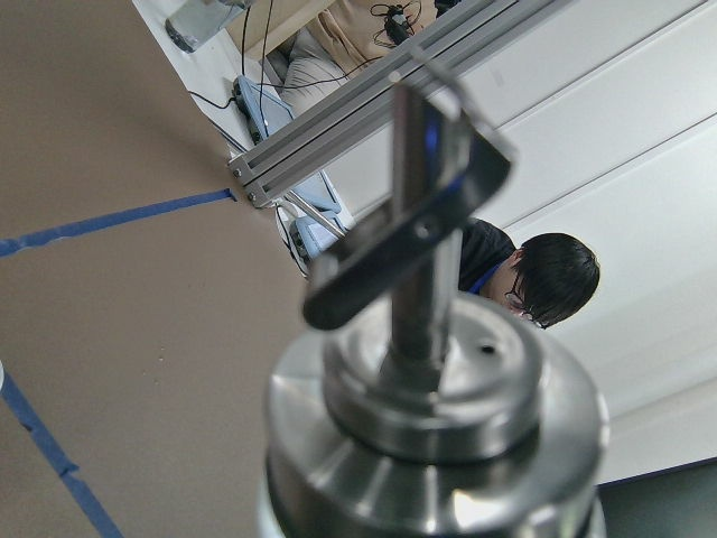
Operator: What's the distance from my viewpoint to the spot at pixel (286,328)? Reply in plain English.
Robot: Measured from the camera, the spot at pixel (286,328) is 55.5 cm away.
Operator: Along the viewing direction, how far away is the spot at pixel (40,223)? Reply in plain English.
Robot: The spot at pixel (40,223) has a depth from the camera of 34.5 cm.
Operator: The spot at pixel (467,367) or the spot at pixel (659,163), farther from camera? Reply in plain English.
Robot: When the spot at pixel (467,367) and the spot at pixel (659,163) are compared by camera distance, the farther is the spot at pixel (659,163).
Operator: is the camera less than 6 cm away from the spot at pixel (509,385)
Yes or no?
Robot: no
